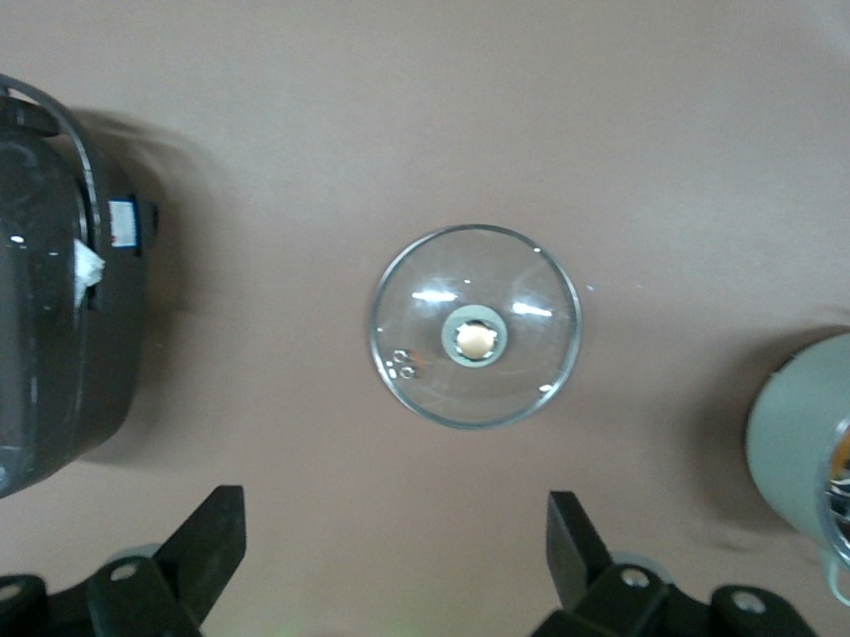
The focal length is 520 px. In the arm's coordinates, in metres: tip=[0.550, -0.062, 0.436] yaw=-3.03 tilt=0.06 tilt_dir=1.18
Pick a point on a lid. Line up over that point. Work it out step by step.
Lid: pixel (412, 305)
Where the gripper would land: (431, 324)
Gap right in the picture ≈ -0.023 m
Gap up in the picture ≈ 0.022 m
Picture right, in the arm's axes = (cos(yaw), sin(yaw)) = (cos(-3.03), sin(-3.03)) = (-0.994, -0.111)
Picture up, in the arm's axes = (-sin(yaw), cos(yaw)) = (0.111, -0.994)
Move = gap right · picture right + gap up · picture up = -0.023 · (-0.994, -0.111) + 0.022 · (0.111, -0.994) = (0.025, -0.019) m
New position = tip + move = (0.550, -0.062) + (0.025, -0.019) = (0.575, -0.081) m
Distance to move = √(0.025² + (-0.019)²) = 0.031 m
Lined up already (within 0.02 m)? 0.031 ≥ 0.02, so no
